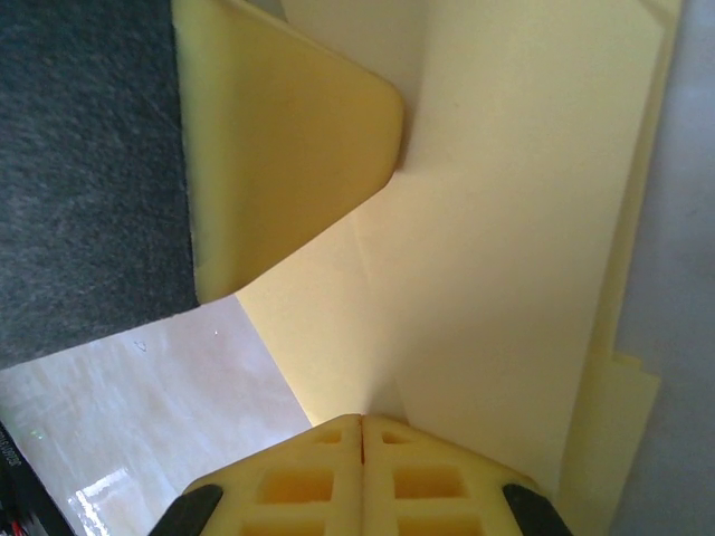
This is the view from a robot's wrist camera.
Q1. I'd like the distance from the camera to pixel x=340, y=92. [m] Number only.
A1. 0.055

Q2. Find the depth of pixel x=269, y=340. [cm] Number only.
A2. 10.8

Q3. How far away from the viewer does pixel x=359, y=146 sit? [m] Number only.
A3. 0.064

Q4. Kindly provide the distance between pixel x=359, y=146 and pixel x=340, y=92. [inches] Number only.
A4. 0.4

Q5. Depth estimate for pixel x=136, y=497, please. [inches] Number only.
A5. 7.4

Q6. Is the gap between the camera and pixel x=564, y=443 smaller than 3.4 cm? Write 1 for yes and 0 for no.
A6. 0

